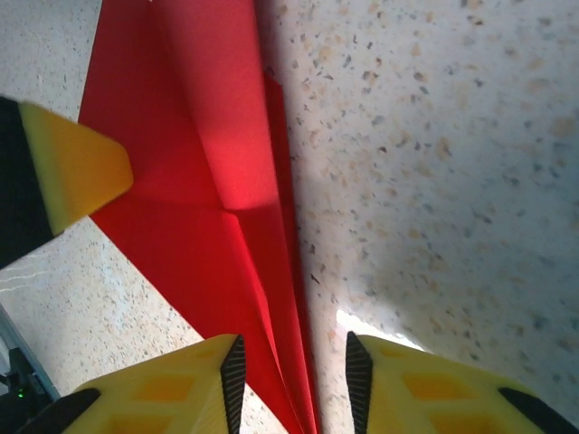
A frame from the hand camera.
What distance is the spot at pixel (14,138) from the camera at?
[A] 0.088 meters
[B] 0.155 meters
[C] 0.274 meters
A
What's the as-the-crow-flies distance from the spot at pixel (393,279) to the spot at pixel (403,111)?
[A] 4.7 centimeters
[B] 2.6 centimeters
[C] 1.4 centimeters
A
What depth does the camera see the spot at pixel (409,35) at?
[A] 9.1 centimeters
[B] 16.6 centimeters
A
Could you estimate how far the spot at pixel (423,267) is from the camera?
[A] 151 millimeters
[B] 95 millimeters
B
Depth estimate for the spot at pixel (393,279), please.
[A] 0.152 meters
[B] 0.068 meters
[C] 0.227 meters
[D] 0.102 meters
D
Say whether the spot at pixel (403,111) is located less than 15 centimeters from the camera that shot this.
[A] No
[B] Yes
B
